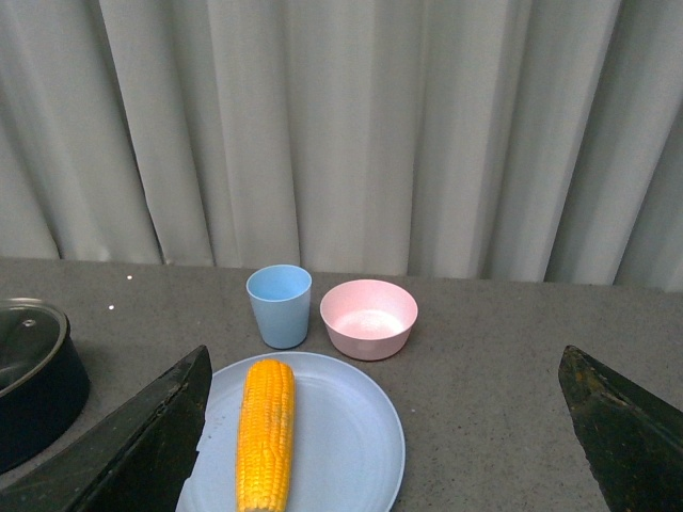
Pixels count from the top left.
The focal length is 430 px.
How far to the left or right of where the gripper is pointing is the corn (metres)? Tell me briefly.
Roughly 0.076 m to the left for the corn.
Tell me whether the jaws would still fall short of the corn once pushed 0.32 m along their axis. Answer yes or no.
no
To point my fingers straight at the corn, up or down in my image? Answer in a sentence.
Head down to aim at the corn.
